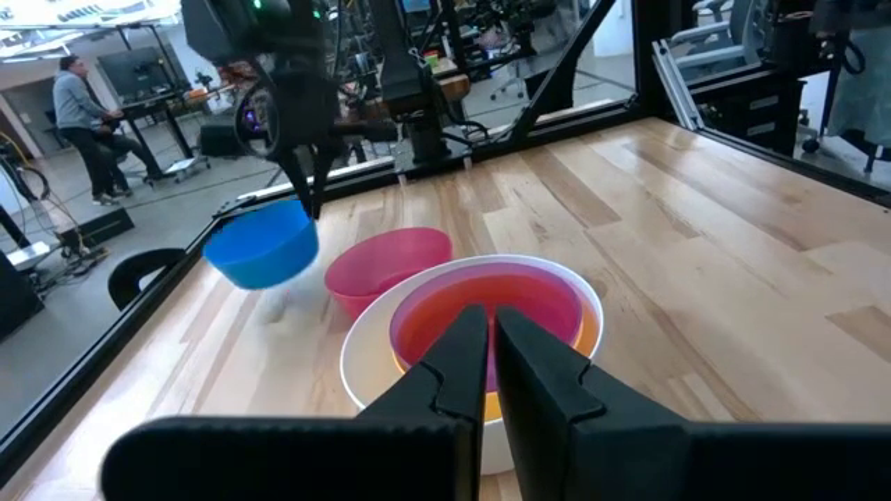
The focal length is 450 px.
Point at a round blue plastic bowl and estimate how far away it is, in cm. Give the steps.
Pixel: (270, 259)
Edge pixels: (220, 269), (313, 223)
Size in the image = √((313 − 220)² + (269 − 223)²) = 104 px
True size ≈ 10.1 cm
Depth = focal length × true size ÷ size in the image = 450 × 10.1 ÷ 104 = 43.7 cm
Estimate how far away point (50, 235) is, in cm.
331.7
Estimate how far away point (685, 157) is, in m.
0.568
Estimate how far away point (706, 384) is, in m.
0.264
